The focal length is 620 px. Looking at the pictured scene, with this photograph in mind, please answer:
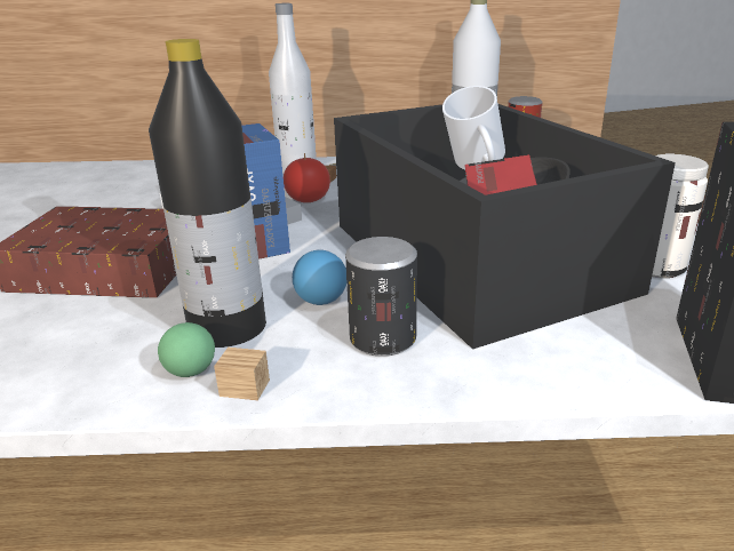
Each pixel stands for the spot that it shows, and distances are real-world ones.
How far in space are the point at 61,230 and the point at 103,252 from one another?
108mm

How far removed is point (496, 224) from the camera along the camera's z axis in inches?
23.97

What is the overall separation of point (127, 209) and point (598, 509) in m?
1.02

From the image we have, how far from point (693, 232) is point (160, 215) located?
27.88 inches

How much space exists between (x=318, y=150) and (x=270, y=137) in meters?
0.60

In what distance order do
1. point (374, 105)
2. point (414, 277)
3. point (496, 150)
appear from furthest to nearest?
point (374, 105), point (496, 150), point (414, 277)

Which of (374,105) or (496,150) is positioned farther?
(374,105)

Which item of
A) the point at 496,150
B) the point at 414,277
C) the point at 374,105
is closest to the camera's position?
the point at 414,277

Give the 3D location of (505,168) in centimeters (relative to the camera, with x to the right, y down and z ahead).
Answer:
(15.9, -12.3, 70.4)

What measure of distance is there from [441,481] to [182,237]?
0.88 m

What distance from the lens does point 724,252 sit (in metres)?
0.56

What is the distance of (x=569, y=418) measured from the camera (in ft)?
1.86

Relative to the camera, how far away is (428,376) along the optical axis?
0.63 meters

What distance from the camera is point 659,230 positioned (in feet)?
2.35

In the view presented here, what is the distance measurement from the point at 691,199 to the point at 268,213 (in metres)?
0.54

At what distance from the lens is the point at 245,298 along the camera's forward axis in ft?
2.22

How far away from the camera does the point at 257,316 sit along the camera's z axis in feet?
2.30

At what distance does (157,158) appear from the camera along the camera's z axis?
0.61 metres

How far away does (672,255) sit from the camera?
0.77m

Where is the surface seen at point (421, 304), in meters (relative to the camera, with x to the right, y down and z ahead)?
(0.066, 0.035, 0.756)

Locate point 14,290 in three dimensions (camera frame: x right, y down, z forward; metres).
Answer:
(-0.448, 0.019, 0.814)

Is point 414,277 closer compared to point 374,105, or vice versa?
point 414,277
